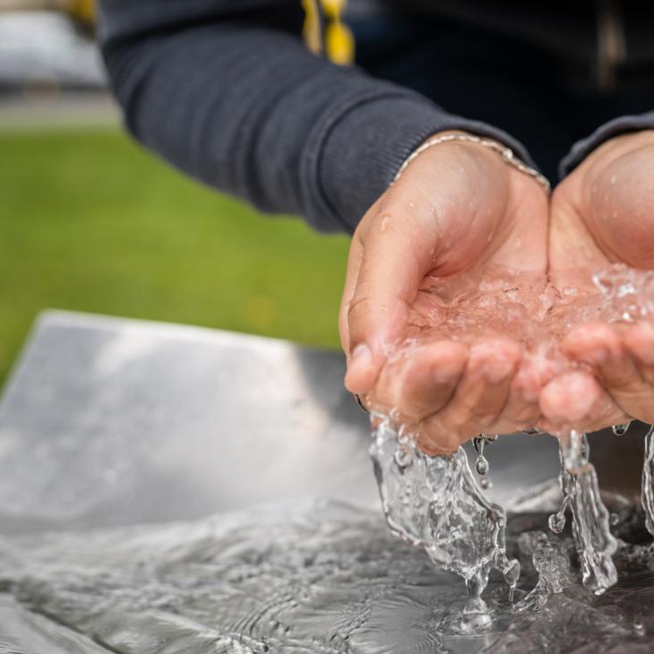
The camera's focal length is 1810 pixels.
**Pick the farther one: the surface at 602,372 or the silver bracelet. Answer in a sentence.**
The silver bracelet is deeper.

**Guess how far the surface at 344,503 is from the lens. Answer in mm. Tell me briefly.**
Estimated at 939 mm.

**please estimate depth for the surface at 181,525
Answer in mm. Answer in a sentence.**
Its depth is about 962 mm.

